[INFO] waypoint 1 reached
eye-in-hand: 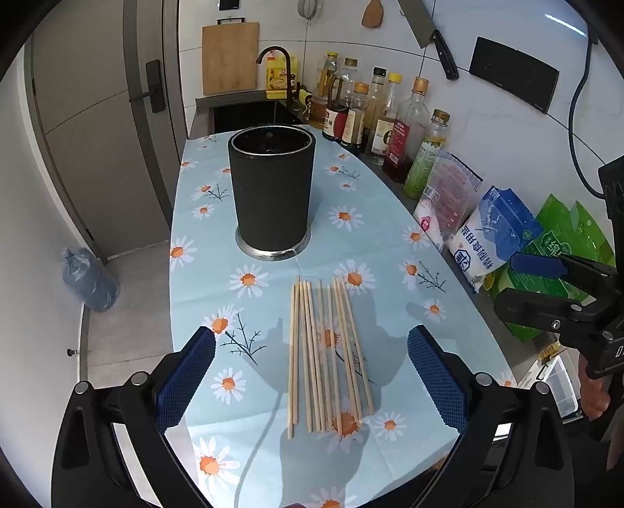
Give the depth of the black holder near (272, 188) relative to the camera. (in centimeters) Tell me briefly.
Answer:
26.5 cm from the camera.
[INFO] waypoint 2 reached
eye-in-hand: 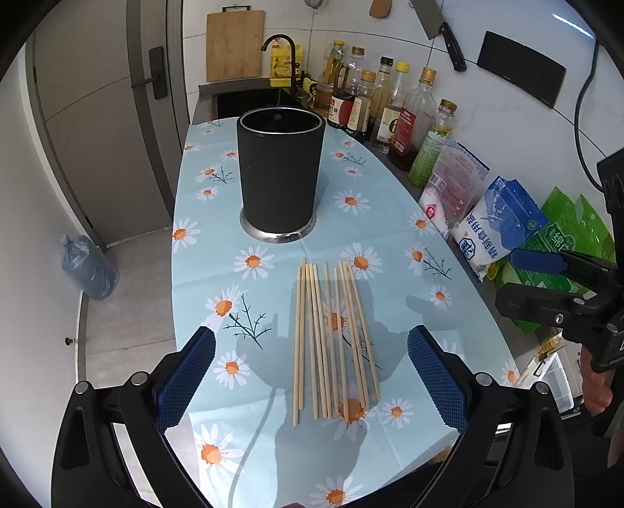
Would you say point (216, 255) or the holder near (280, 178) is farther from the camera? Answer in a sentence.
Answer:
My answer is point (216, 255).
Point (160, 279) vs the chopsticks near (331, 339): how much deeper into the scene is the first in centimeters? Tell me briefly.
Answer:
Estimated 98.4 cm.
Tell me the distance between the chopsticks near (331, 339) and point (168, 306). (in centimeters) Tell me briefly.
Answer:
roughly 123.7 cm
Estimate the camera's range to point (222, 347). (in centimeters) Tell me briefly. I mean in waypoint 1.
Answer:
Maybe 26.2 cm.
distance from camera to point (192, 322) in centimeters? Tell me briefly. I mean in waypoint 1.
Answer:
About 27.6 cm from the camera.
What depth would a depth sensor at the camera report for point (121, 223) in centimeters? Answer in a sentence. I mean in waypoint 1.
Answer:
The depth is 119.5 cm.
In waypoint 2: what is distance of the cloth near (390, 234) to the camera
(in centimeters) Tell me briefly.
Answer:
37.9 cm, roughly.
